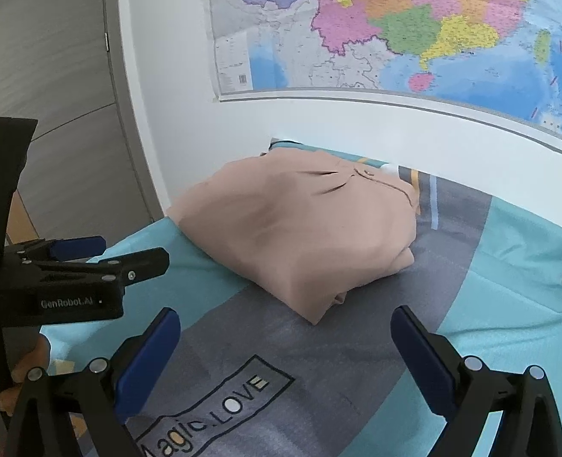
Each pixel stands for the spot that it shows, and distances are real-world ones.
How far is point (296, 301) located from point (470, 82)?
12.44 inches

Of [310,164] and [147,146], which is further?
[147,146]

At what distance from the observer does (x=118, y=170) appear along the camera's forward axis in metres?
1.098

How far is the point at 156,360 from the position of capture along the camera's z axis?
81 millimetres

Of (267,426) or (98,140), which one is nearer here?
(267,426)

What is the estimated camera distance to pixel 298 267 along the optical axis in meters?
0.222

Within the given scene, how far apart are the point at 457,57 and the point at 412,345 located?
32.1cm

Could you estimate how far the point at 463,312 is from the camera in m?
0.188

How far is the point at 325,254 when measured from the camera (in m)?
0.226

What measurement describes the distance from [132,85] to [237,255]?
48.60 inches

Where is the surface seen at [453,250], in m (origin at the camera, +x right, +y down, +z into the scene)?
(0.197, 0.023, 0.255)

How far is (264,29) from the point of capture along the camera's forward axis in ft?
1.299

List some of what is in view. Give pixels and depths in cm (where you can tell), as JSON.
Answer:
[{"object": "wall map", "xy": [412, 27]}, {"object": "bed sheet", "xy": [510, 301]}, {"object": "folded tan garment", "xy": [305, 232], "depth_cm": 25.1}, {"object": "wooden door", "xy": [49, 87]}]

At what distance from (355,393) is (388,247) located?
0.420 ft

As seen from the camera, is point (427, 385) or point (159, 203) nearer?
point (427, 385)

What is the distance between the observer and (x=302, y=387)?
162 mm

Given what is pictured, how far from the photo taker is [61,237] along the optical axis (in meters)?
0.950

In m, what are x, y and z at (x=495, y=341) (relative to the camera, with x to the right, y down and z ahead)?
(0.182, 0.093, 0.152)
